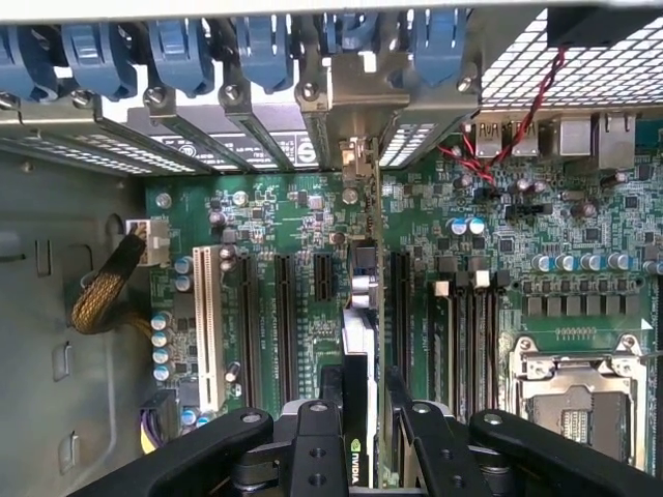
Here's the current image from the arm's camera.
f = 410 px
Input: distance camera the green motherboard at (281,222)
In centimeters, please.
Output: 21.6 centimeters.
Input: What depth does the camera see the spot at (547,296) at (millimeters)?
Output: 215 millimeters.
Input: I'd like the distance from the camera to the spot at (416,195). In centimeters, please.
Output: 21.4 centimeters.
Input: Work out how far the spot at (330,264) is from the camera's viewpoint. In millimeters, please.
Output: 210 millimeters.
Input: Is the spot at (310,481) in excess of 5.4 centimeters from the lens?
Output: Yes.
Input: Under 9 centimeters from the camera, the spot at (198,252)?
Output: No.
